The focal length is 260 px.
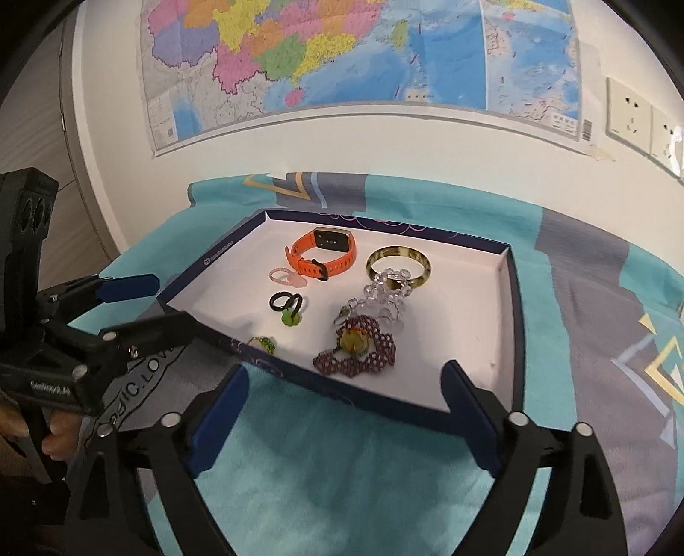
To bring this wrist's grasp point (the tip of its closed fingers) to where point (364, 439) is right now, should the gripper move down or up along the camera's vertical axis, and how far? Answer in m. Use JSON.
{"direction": "down", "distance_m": 0.048}

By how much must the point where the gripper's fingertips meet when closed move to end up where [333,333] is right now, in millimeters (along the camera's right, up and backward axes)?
(-9, 8, -70)

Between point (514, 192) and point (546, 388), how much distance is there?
0.861 ft

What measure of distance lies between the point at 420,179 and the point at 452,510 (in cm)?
36.7

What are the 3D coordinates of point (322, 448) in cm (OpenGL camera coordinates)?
(-1.2, -9.0, -13.5)

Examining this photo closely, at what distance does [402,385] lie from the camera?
0.528 ft

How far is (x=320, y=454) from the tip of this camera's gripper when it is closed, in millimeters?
58

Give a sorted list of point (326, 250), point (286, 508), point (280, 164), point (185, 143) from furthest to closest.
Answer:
1. point (185, 143)
2. point (280, 164)
3. point (326, 250)
4. point (286, 508)

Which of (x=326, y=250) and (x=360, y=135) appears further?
(x=360, y=135)

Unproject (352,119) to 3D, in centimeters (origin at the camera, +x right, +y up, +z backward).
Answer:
(1.3, 25.1, -31.2)

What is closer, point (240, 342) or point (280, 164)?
point (240, 342)

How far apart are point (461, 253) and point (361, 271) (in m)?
0.11

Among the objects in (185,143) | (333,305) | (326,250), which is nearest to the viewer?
(333,305)

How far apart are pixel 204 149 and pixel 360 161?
14.27 inches

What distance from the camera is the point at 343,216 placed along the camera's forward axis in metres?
0.28

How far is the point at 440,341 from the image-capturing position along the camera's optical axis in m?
0.18

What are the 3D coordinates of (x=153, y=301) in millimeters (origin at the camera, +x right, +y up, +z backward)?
(-225, -7, -251)

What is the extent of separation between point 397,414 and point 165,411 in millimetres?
168

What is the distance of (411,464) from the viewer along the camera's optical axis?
12.3 cm

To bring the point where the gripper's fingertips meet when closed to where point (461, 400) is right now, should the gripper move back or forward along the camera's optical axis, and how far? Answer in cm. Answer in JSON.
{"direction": "back", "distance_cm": 4.3}

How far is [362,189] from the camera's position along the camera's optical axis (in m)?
0.36

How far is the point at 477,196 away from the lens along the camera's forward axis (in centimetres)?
29.7

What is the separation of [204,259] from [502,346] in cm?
29.2

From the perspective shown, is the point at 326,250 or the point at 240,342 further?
the point at 326,250

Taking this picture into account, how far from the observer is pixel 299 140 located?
364 millimetres

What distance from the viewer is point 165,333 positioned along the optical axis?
107 mm

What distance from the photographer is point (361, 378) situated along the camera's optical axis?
16.9cm
